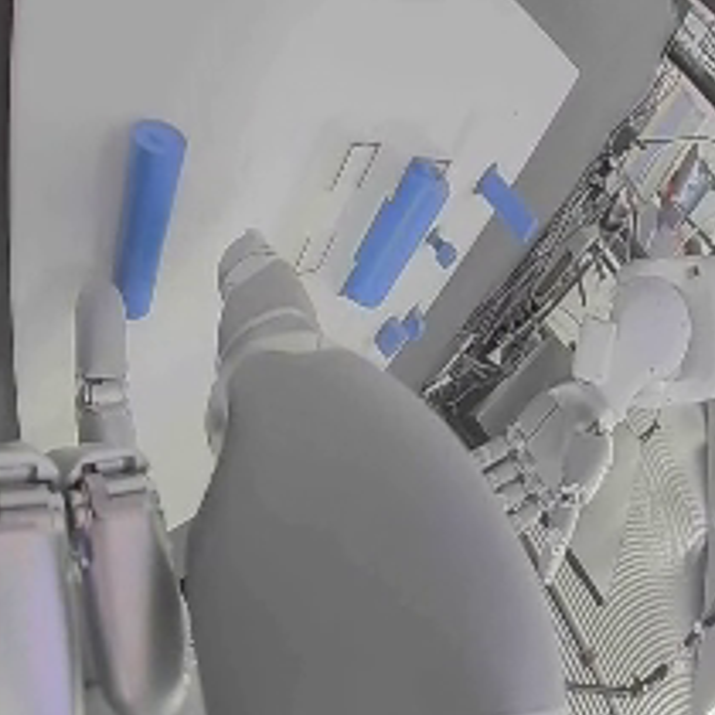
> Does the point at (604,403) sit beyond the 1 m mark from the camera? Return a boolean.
False
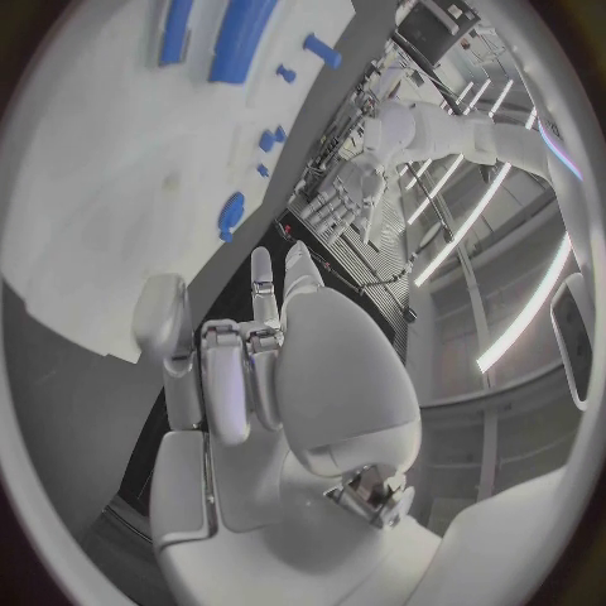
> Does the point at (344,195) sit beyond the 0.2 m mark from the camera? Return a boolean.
True
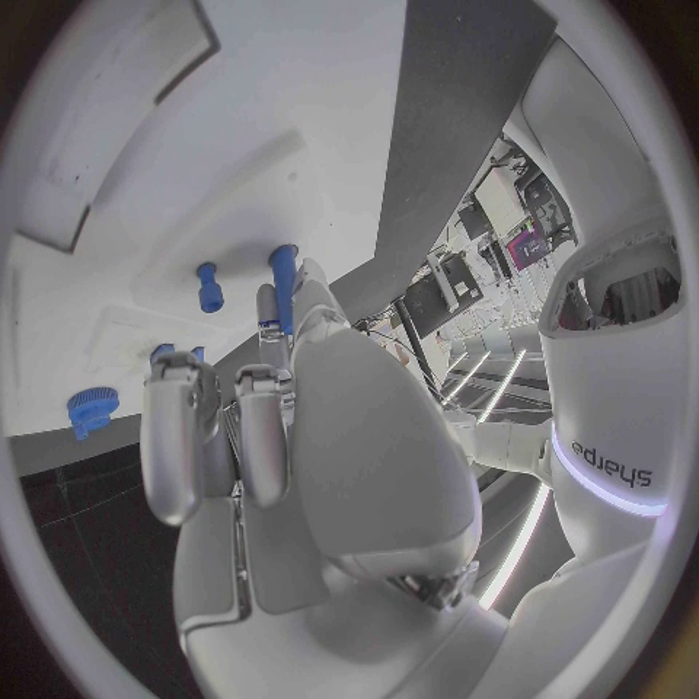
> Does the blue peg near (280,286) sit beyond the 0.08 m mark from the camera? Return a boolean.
True
